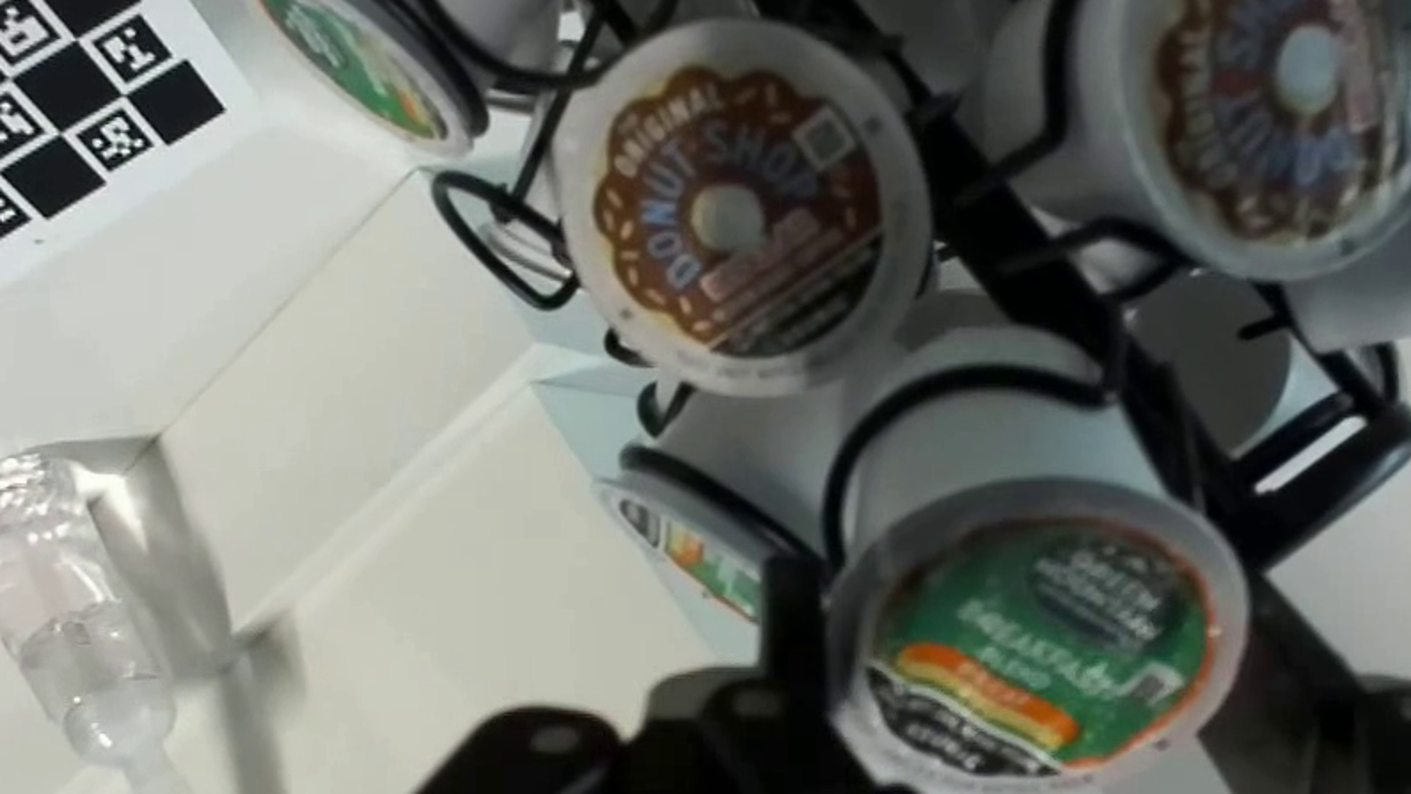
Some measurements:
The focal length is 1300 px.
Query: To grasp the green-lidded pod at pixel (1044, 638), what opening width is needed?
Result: Roughly 4.4 centimeters
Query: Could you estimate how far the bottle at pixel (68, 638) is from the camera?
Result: Roughly 55.4 centimeters
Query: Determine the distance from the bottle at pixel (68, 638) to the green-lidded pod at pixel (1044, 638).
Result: Roughly 52.8 centimeters
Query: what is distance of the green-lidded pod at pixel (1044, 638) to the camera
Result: Roughly 14.3 centimeters
